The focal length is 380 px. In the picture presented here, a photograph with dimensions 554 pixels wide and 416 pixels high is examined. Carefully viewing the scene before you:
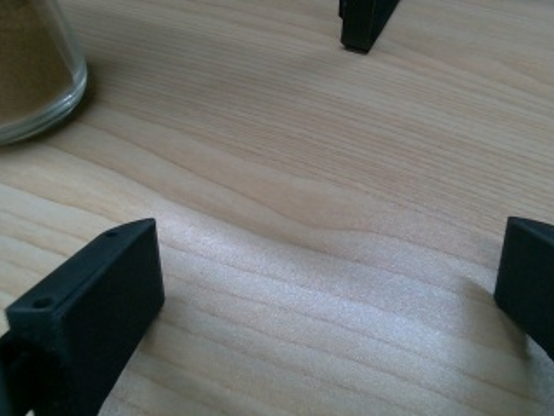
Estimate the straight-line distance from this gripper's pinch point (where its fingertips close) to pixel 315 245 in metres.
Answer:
0.015

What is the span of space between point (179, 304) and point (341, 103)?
0.359ft

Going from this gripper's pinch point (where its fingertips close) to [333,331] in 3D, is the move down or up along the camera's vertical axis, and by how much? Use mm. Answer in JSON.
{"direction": "down", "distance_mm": 30}

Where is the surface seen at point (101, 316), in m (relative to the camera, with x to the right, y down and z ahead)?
(-0.031, 0.019, 0.067)

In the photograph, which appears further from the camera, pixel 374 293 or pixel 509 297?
pixel 374 293

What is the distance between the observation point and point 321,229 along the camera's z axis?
129 mm

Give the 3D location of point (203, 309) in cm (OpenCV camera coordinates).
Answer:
(-2.2, 3.0, 11.4)

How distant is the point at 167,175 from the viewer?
5.72 inches

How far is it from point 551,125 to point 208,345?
0.165 m

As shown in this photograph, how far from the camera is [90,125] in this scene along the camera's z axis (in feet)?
0.534

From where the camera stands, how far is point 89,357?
0.209 feet

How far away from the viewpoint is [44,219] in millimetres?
136

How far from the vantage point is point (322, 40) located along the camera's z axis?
7.78 inches

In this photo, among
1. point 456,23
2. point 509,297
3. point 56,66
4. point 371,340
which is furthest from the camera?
point 456,23

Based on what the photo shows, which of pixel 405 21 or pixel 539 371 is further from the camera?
pixel 405 21

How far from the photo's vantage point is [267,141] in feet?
0.507

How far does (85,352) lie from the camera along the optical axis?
6.3cm

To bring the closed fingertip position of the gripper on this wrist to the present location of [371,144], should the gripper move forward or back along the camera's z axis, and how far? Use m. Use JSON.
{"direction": "forward", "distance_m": 0.040}

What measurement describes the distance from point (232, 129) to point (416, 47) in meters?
0.110

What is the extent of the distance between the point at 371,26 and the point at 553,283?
0.482 feet

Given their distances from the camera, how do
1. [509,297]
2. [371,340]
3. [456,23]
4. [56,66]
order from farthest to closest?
1. [456,23]
2. [56,66]
3. [371,340]
4. [509,297]

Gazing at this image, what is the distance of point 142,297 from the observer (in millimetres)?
82

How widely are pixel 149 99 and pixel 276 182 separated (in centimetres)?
7.6

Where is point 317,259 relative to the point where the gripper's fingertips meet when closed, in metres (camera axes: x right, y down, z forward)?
(-0.001, 0.010, 0.011)

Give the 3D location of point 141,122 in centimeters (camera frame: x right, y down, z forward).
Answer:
(-5.8, -3.7, 16.3)

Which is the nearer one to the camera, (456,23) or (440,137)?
(440,137)

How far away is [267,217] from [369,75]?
0.095 metres
